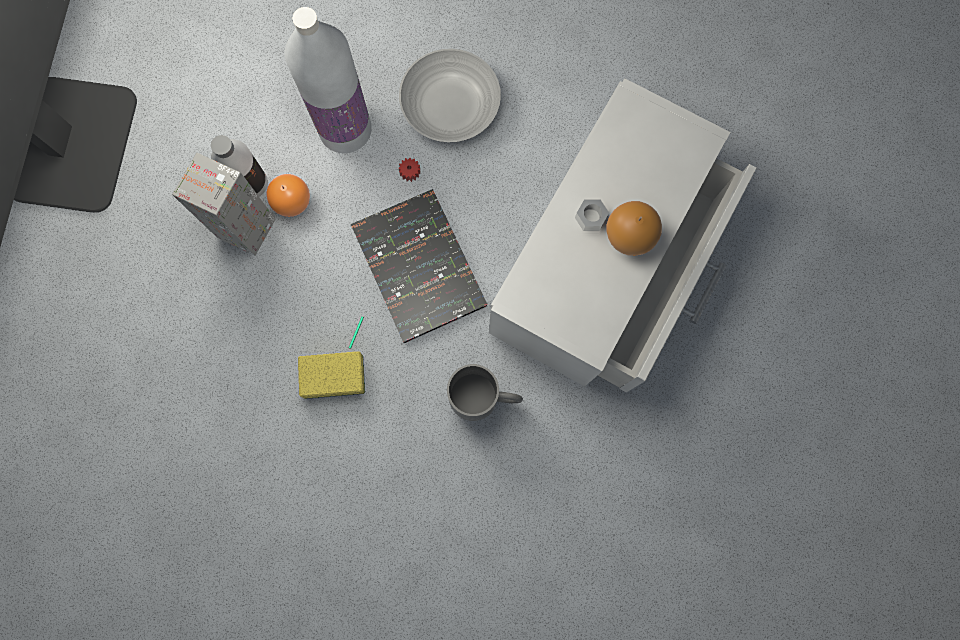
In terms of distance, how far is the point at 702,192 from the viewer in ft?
4.05

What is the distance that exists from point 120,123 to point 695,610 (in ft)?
3.86

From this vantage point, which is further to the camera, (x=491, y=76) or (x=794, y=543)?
(x=491, y=76)

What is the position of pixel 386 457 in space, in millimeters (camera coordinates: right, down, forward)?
(-141, 207, 1169)

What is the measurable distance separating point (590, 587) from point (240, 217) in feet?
2.43

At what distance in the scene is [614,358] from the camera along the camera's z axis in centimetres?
118.6

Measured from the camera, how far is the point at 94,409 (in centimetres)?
118.1

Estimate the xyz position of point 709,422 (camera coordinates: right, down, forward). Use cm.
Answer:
(35.0, 15.6, 118.3)

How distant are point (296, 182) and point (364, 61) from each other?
0.26 m

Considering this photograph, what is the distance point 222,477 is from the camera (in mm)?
1161

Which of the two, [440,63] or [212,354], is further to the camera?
[440,63]

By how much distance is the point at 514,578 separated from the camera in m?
1.13

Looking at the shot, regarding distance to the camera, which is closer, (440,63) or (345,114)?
(345,114)

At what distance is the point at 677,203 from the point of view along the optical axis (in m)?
1.08

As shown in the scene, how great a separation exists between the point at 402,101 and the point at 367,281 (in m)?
0.30

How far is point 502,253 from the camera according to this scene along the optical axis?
1.24 m

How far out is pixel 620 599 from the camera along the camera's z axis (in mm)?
1129
